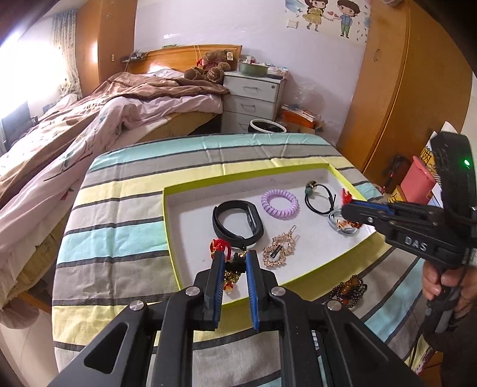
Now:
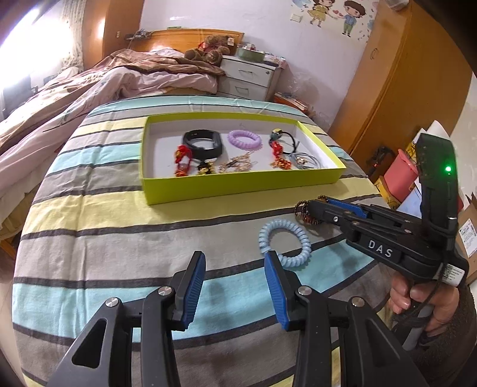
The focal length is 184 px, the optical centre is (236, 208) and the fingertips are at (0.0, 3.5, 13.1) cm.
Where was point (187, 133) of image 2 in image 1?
[216, 208]
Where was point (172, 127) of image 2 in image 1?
[195, 196]
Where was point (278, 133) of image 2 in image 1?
[313, 187]
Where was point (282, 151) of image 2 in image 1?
[320, 212]
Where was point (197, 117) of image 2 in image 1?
[223, 180]
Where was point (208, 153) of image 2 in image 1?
[248, 241]
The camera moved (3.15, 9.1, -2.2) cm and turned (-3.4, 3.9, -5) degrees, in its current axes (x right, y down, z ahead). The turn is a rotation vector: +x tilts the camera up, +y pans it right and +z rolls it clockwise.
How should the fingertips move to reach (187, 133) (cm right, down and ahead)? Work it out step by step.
In image 1: (216, 208)
Lens distortion: too large to triangulate
Depth by eye ≈ 23.5 cm
Right of the camera ≈ -6.8 cm
Down from the camera ≈ -10.4 cm
Offset = (right, down, depth) − fingertips = (-6.8, -10.4, 23.5) − (0.0, 3.5, 13.1) = (-6.8, -13.9, 10.4) cm
Between the fingers? no
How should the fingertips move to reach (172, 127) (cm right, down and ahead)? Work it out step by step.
In image 1: (195, 196)
Lens distortion: too large to triangulate
Depth by eye ≈ 25.2 cm
Right of the camera ≈ -10.0 cm
Down from the camera ≈ -12.5 cm
Offset = (right, down, depth) − fingertips = (-10.0, -12.5, 25.2) − (0.0, 3.5, 13.1) = (-10.0, -16.0, 12.1) cm
Between the fingers? no
